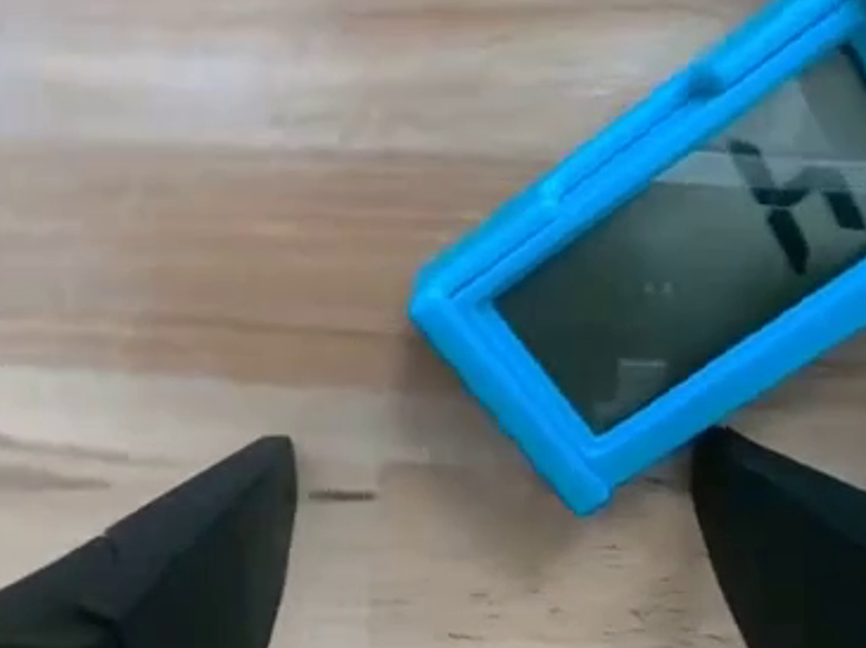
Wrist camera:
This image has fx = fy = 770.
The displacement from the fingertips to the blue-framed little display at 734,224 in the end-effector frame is 2.3 centimeters to the right, 3.6 centimeters up and 1.1 centimeters back.
